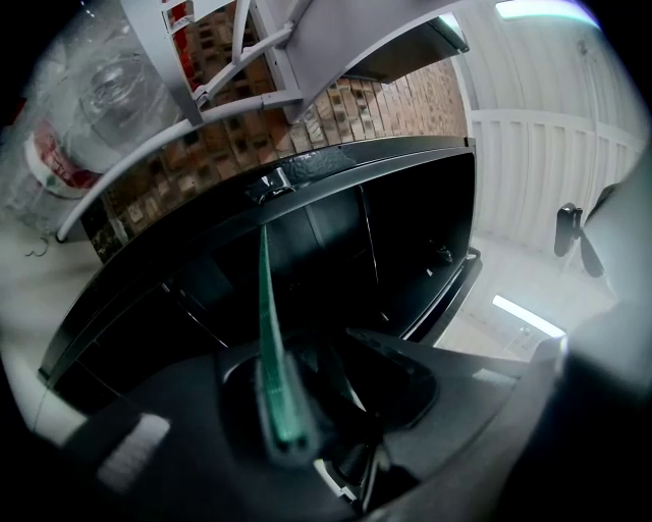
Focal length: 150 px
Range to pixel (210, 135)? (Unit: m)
0.300 m

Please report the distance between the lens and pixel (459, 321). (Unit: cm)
248.6 cm

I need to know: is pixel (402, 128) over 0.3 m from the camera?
yes

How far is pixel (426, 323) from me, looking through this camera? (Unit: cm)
30.4 cm

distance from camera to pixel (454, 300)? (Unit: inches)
12.6 in

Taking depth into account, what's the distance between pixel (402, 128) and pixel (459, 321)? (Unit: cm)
364.9 cm

